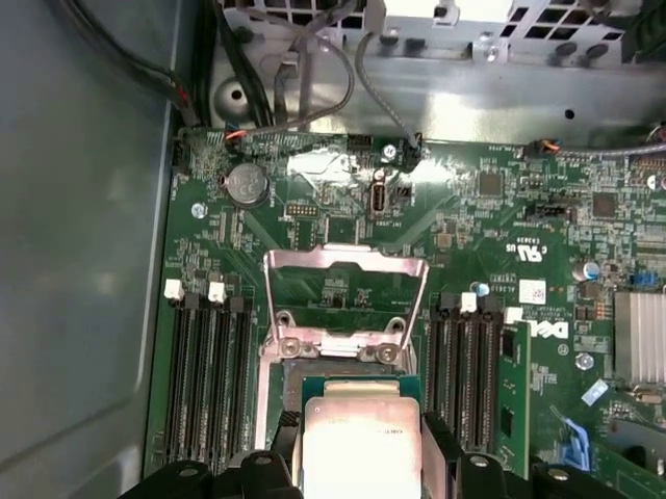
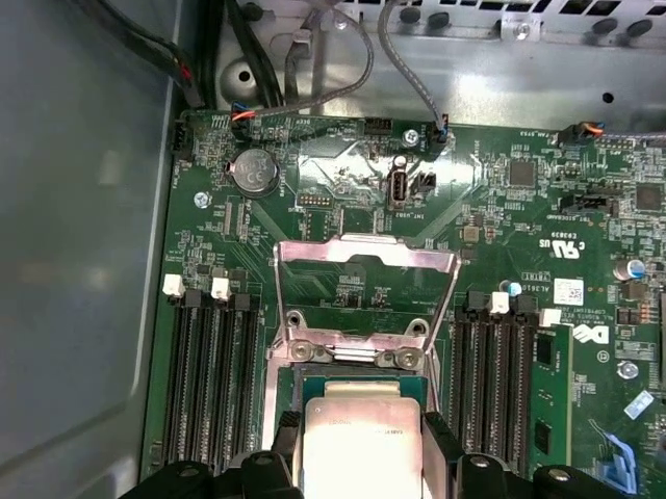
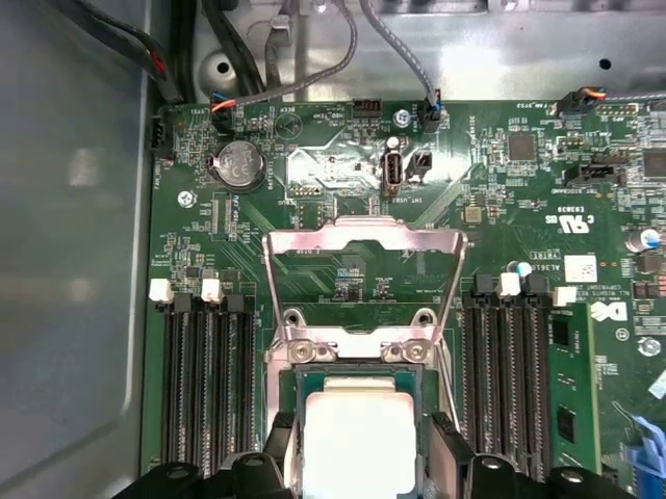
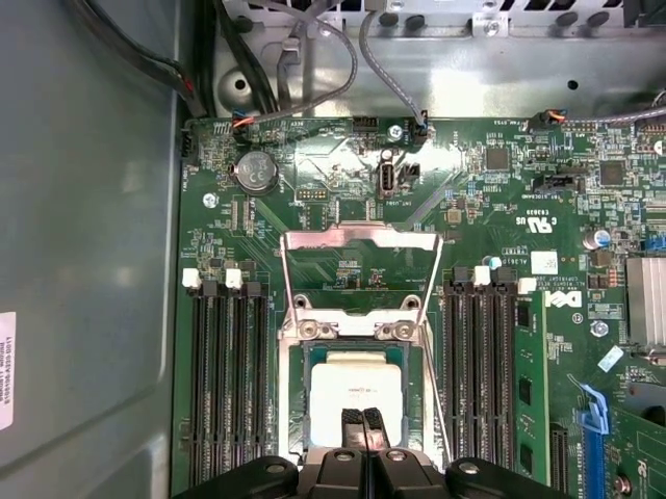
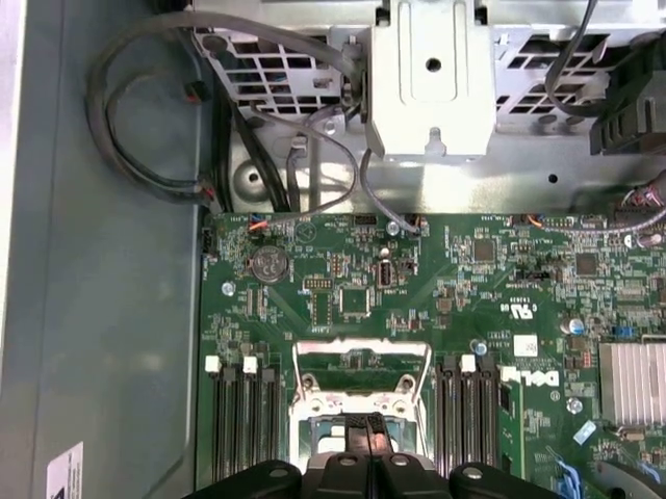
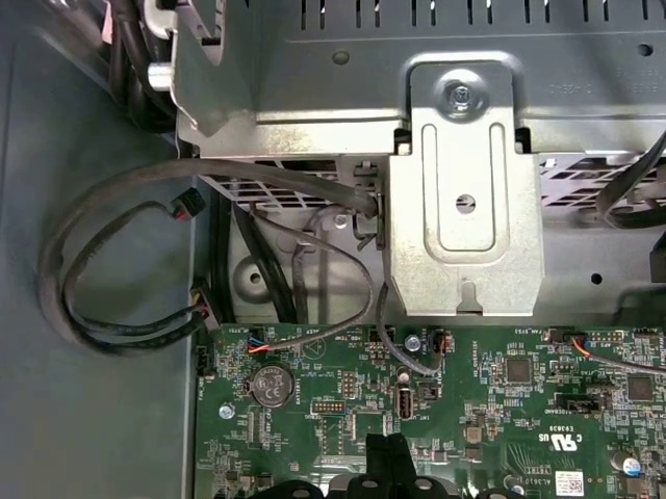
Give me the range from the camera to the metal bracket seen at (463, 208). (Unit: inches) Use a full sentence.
The metal bracket seen at (463, 208) lies at roughly 5in from the camera.
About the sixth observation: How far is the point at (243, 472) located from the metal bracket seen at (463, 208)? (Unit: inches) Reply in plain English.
Straight-line distance, the point at (243, 472) to the metal bracket seen at (463, 208): 7in.
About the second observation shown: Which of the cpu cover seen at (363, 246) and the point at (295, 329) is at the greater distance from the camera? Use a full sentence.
Seen from the camera, of the cpu cover seen at (363, 246) and the point at (295, 329) the further one is the point at (295, 329).
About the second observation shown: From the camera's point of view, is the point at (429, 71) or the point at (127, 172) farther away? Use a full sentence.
Between the point at (127, 172) and the point at (429, 71), the one lying at greater depth is the point at (429, 71).
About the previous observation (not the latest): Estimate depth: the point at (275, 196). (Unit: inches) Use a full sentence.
Measured from the camera, the point at (275, 196) is 10in away.
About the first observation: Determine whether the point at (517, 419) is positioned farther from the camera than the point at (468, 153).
nope
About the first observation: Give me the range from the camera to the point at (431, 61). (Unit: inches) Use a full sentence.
The point at (431, 61) appears at a camera distance of 9in.
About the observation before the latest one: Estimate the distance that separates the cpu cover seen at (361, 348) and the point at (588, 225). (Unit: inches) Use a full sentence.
The vector from the cpu cover seen at (361, 348) to the point at (588, 225) has a length of 6in.
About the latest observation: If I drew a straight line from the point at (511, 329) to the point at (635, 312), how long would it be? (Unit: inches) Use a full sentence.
The distance of the point at (511, 329) from the point at (635, 312) is about 3in.
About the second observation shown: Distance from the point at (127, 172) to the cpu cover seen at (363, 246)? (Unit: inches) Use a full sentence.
distance from the cpu cover seen at (363, 246) to the point at (127, 172) is roughly 4in
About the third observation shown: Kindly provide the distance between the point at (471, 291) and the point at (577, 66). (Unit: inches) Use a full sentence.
The segment joining the point at (471, 291) and the point at (577, 66) has a length of 5in.
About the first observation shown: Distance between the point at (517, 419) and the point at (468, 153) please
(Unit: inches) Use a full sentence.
The vector from the point at (517, 419) to the point at (468, 153) has a length of 5in.
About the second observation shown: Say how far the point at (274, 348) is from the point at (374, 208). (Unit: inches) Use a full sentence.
Between the point at (274, 348) and the point at (374, 208), the distance is 3in.
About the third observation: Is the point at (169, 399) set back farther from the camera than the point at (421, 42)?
nope
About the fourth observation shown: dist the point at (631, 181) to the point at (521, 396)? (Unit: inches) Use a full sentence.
Measured in 3D, the distance from the point at (631, 181) to the point at (521, 396) is 5in.
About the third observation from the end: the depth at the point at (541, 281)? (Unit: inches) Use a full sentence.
Measured from the camera, the point at (541, 281) is 8in away.
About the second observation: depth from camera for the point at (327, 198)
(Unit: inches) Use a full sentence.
The estimated depth of the point at (327, 198) from the camera is 7in.
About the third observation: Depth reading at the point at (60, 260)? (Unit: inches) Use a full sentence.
The camera sees the point at (60, 260) at a depth of 5in.
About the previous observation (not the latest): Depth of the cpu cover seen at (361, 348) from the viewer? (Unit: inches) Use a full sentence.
The depth of the cpu cover seen at (361, 348) is 9in.
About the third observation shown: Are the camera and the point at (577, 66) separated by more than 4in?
yep
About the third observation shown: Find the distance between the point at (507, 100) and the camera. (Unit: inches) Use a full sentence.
Seen from the camera, the point at (507, 100) lies at a depth of 7in.
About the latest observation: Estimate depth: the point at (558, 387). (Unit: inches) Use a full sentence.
The depth of the point at (558, 387) is 8in.
